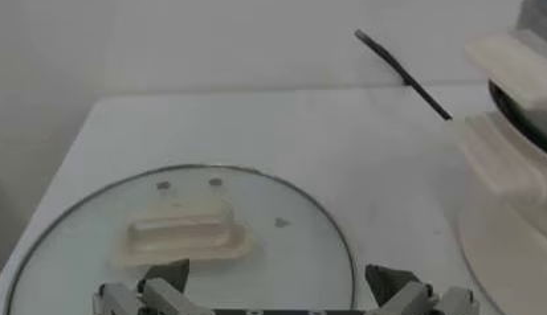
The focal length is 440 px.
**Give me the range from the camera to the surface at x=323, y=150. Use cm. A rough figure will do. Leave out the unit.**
51

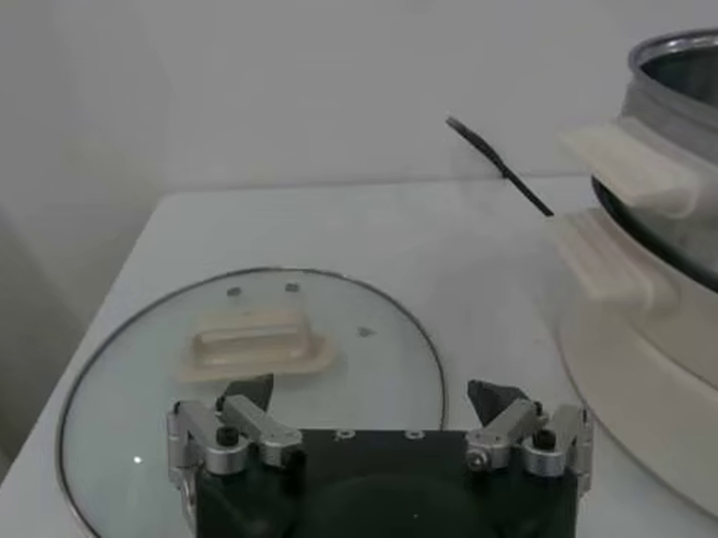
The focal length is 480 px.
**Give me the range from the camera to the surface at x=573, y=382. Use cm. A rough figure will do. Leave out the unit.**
37

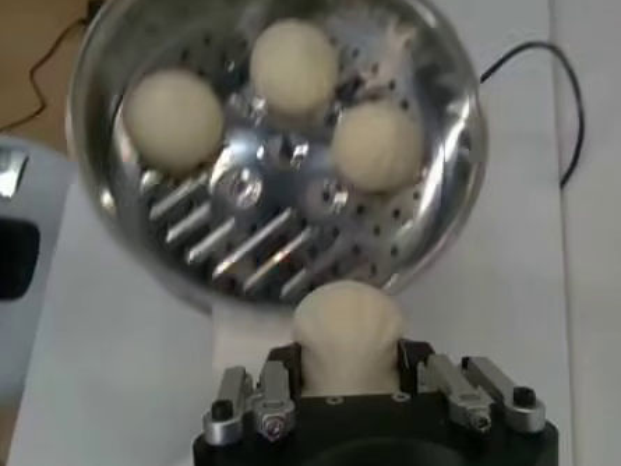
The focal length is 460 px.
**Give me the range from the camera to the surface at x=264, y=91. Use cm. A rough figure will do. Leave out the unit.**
39

